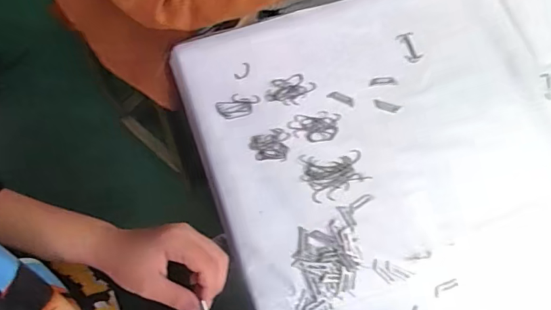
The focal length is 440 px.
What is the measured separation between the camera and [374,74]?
2.047 ft

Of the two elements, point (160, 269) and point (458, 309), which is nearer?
point (160, 269)

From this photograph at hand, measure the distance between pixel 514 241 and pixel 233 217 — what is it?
1.125 ft

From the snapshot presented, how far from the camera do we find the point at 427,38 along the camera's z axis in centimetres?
64.9

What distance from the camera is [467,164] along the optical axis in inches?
23.15

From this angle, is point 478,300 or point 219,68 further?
point 219,68

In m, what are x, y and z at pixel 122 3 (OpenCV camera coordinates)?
(-0.170, -0.169, 0.488)

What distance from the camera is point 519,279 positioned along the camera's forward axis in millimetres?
547

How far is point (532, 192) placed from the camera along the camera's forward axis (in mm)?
584

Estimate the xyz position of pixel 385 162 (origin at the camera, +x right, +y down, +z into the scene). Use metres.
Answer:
(0.140, 0.009, 0.583)

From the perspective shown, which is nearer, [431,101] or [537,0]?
[431,101]

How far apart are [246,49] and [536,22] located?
1.371 ft

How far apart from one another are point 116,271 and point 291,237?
23.8cm

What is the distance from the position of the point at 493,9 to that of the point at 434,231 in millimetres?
342

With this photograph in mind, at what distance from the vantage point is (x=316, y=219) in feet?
1.810

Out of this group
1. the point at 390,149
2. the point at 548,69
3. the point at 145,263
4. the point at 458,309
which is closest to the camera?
the point at 145,263

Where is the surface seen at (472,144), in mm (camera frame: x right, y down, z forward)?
(256, -13, 600)

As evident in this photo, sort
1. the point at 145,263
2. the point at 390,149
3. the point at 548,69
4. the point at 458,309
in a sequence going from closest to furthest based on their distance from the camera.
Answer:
the point at 145,263, the point at 458,309, the point at 390,149, the point at 548,69

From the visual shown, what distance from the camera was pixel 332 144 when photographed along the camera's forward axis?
584 millimetres

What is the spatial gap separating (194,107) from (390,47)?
288mm

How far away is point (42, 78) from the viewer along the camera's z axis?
4.569ft

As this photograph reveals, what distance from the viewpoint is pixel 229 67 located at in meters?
0.611

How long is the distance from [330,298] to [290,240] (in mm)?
81
